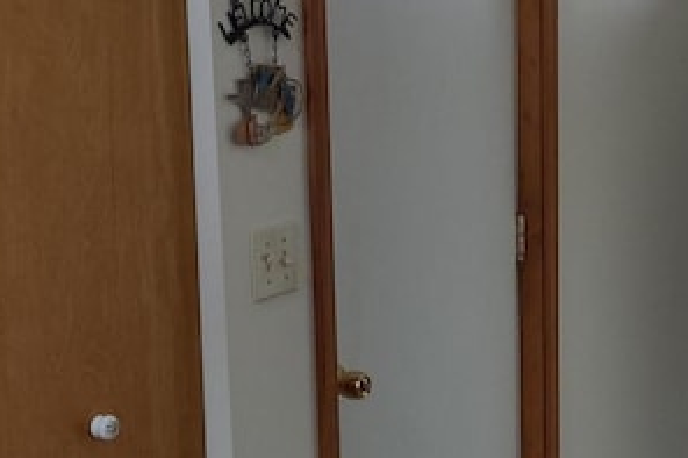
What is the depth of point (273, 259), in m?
2.23
